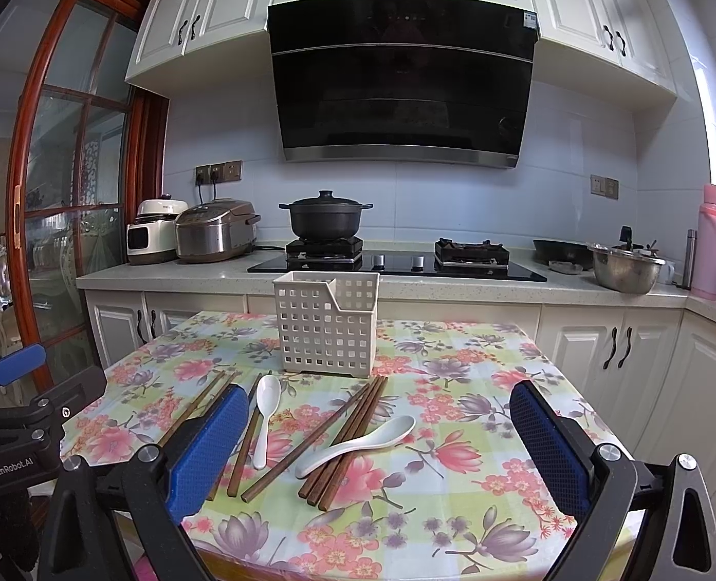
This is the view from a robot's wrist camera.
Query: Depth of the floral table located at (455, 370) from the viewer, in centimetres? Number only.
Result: 48.9
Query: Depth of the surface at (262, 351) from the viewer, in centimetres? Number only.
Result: 56.6
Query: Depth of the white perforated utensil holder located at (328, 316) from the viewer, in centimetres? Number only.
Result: 45.7
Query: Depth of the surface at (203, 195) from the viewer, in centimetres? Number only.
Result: 133.2
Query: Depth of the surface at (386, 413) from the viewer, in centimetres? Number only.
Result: 38.1
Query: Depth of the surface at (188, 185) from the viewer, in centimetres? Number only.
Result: 132.9
